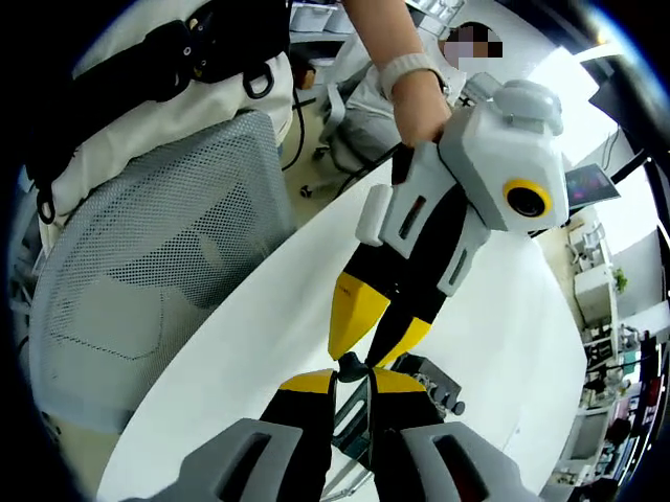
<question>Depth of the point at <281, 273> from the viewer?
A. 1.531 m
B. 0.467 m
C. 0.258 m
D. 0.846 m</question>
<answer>C</answer>
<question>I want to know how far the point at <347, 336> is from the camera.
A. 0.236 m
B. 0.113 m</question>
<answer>B</answer>
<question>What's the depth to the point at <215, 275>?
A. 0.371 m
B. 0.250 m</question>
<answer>B</answer>
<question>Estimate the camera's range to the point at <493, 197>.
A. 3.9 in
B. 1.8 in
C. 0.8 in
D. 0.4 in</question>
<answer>A</answer>
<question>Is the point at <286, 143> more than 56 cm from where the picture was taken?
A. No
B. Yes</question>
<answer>B</answer>
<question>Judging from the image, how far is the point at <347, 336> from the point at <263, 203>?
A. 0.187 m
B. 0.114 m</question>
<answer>A</answer>
